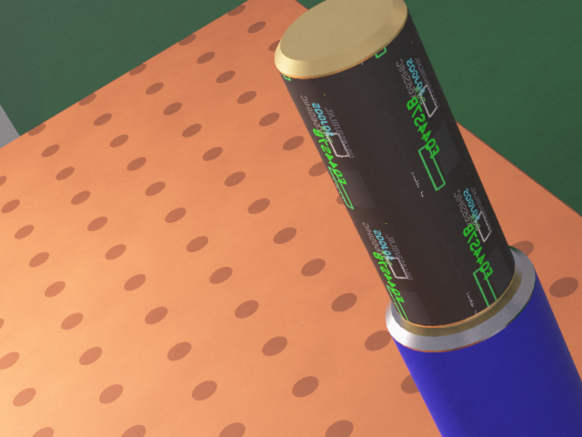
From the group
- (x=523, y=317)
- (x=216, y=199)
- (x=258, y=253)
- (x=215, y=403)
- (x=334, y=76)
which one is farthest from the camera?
(x=216, y=199)

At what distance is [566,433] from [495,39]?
7.048 feet

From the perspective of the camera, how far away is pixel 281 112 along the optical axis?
133.2 cm

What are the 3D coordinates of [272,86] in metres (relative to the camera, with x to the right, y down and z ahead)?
(-0.017, -0.119, 1.377)

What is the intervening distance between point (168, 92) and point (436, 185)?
0.898 meters

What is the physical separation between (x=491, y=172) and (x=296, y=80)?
1.949 feet

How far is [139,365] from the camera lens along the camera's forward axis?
3.678 feet

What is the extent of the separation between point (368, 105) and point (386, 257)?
7.3 centimetres

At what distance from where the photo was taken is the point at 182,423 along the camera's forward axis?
1.046 m

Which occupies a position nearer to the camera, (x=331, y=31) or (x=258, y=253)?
(x=331, y=31)

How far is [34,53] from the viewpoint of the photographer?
355.4 cm

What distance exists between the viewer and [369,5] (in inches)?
22.23

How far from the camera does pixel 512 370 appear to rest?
0.621 meters

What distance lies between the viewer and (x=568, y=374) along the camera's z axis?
0.646 metres

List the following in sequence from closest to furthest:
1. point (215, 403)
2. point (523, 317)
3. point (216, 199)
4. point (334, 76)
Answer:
point (334, 76)
point (523, 317)
point (215, 403)
point (216, 199)

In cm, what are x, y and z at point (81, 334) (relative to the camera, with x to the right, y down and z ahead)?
(-16.3, 9.0, 118.5)

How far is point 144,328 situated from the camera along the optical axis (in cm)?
115.7

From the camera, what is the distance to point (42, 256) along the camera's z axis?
1.305 metres

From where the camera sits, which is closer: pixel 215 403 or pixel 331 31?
pixel 331 31

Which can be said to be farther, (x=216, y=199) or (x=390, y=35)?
(x=216, y=199)

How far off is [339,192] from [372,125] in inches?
1.75

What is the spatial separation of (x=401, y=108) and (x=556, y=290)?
1.529 feet

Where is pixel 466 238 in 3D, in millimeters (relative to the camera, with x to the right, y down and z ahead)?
(68, 8, 592)
